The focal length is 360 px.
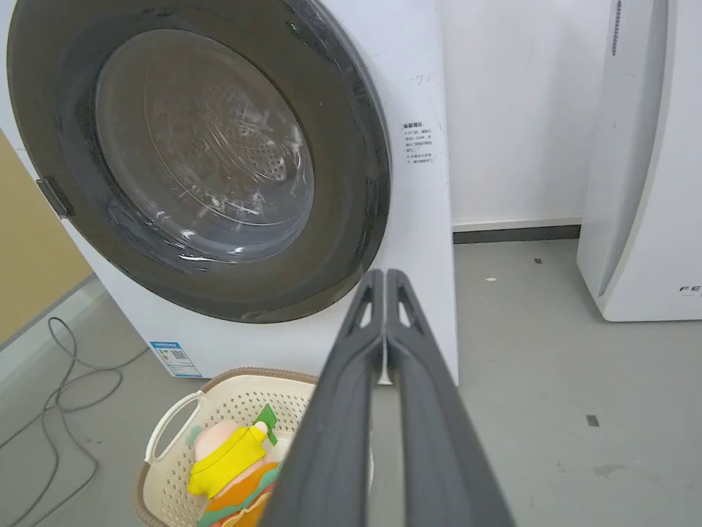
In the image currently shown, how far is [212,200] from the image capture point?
56.8cm

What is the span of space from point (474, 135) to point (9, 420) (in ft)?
4.24

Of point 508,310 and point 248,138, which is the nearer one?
point 248,138

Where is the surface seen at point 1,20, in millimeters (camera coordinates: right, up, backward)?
(-418, 290, -426)

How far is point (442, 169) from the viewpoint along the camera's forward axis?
405mm

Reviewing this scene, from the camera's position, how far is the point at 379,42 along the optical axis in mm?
345

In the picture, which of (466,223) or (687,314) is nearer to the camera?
(687,314)

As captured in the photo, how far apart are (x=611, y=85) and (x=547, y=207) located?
390mm

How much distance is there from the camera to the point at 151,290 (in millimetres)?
593

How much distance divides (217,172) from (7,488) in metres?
0.76

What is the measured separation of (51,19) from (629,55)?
2.453ft

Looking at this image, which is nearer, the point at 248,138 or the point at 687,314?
the point at 248,138

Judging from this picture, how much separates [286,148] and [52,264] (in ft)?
3.36

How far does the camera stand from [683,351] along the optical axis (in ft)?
1.99

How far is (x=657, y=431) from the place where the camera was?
51.6cm

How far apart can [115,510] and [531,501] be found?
0.68 metres

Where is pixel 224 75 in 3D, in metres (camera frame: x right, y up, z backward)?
(-0.150, 0.223, -0.431)

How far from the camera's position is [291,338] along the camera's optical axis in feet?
2.10

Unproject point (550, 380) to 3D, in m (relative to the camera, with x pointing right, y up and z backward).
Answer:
(0.366, -0.216, -0.632)

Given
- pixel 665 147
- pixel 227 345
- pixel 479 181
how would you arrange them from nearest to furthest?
1. pixel 665 147
2. pixel 227 345
3. pixel 479 181

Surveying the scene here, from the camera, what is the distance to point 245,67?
1.348 ft

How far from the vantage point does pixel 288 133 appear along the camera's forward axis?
45.9 centimetres

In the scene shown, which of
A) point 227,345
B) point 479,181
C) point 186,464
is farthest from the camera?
point 479,181
